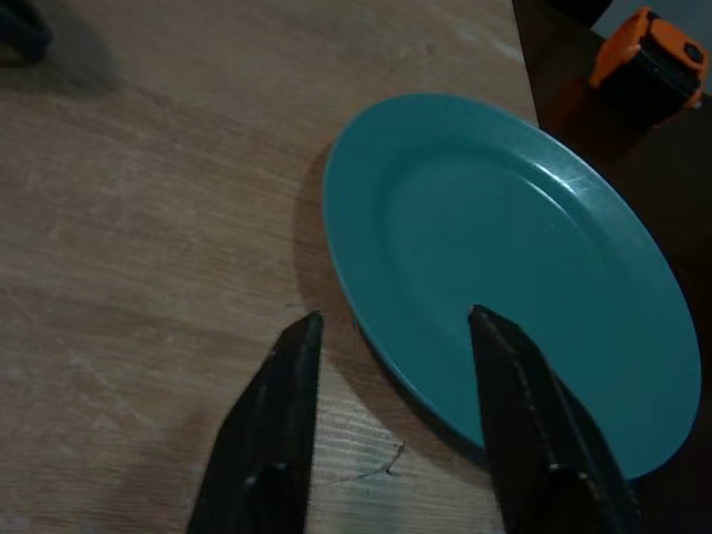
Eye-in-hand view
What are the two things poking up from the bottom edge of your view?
My gripper's fingers
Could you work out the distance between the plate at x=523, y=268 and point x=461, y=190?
5.3 centimeters
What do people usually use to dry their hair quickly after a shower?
A hair dryer
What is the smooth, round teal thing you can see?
A plate
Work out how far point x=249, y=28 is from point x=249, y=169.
10.5 centimeters
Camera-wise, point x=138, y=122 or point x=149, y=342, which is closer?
point x=149, y=342
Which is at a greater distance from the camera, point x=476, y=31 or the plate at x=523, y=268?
point x=476, y=31
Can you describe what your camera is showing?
My two dark gripper fingers are over a wooden surface beside a teal plate that reaches past its edge, with an orange and black object in the background.
